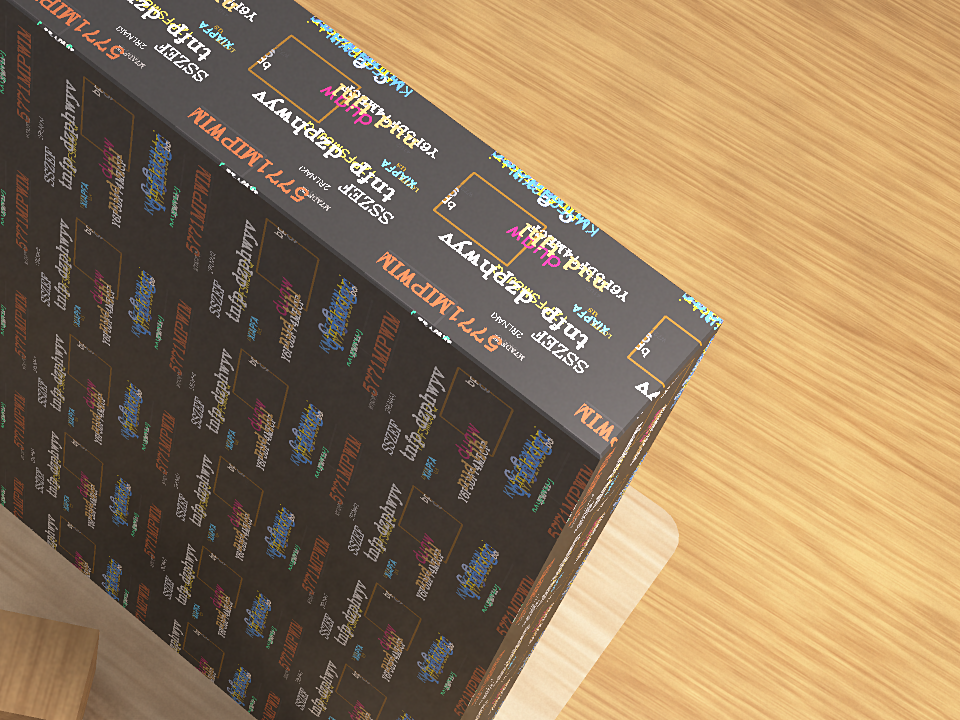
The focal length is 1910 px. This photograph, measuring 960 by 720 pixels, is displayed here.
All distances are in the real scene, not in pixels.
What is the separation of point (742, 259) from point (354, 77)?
0.414 m

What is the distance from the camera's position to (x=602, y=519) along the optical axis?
58.3 cm

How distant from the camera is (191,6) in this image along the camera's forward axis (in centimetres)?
52.4

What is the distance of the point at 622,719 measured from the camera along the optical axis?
767 millimetres

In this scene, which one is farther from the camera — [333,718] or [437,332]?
[333,718]

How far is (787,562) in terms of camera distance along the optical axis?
82.1cm

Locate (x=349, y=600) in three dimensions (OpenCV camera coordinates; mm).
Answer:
(-42, 77, 615)

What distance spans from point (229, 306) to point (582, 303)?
0.107 m

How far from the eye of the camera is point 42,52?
1.699ft

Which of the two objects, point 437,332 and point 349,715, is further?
point 349,715

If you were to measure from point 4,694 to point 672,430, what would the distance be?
315mm

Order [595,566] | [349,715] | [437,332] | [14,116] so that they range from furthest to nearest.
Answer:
1. [595,566]
2. [349,715]
3. [14,116]
4. [437,332]

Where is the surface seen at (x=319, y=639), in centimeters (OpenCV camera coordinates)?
(-5.4, 9.5, 65.0)

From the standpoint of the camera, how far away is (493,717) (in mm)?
737

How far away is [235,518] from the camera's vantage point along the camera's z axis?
63.0 cm

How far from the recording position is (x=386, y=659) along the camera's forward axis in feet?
2.055

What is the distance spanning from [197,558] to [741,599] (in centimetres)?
25.2

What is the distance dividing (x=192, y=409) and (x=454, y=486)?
11.1 cm

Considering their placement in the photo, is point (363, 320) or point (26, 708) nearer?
point (363, 320)

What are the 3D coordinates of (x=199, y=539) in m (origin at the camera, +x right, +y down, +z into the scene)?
(-0.097, 0.062, 0.659)

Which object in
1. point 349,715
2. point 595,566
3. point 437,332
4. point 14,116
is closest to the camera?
point 437,332

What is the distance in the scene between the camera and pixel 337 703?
675mm

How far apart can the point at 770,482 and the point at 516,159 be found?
0.197 m
